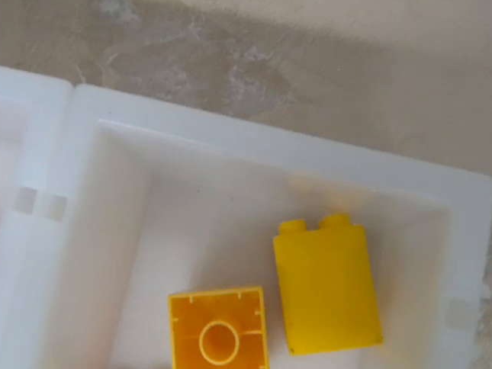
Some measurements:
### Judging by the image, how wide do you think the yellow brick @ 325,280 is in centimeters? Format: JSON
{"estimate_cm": 3.1}

